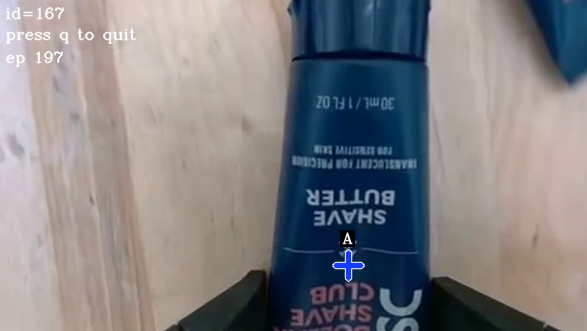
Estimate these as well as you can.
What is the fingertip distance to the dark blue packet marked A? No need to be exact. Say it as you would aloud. two centimetres
